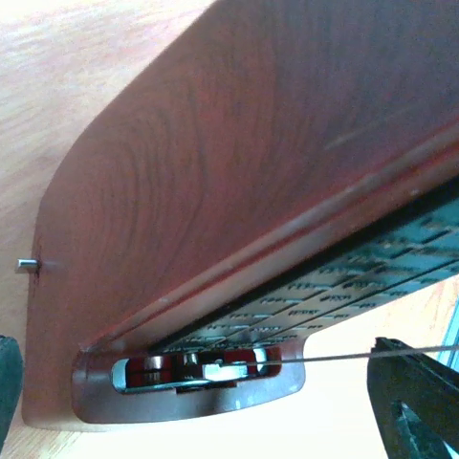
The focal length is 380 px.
If the photo were rotated 180 degrees, which side of the metal pin at 26,267 would the wood-grain metronome at 294,172 be on, right or left? Answer: Left.
Turn the image upside down: which of the metal pin at 26,267 or the wood-grain metronome at 294,172 would now appear lower? Answer: The wood-grain metronome.
Would the wood-grain metronome at 294,172 have to shift left in the image to move horizontally toward the metal pin at 26,267? Answer: Yes.
Which statement about distance from the camera is false: the metal pin at 26,267 is nearer or the wood-grain metronome at 294,172 is nearer? Answer: The metal pin is nearer.
Rotate this image 180 degrees: would the wood-grain metronome at 294,172 then appear lower than the metal pin at 26,267? Answer: Yes.
Would the metal pin at 26,267 lead if the metal pin at 26,267 and the wood-grain metronome at 294,172 got reeled in toward the camera together? Answer: No.
